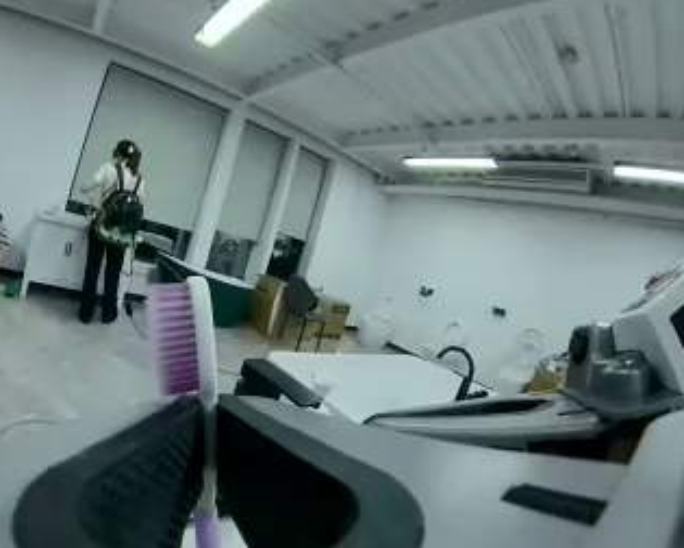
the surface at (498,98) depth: 2.97 m
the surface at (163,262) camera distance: 2.90 m
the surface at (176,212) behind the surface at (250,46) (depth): 0.80 m
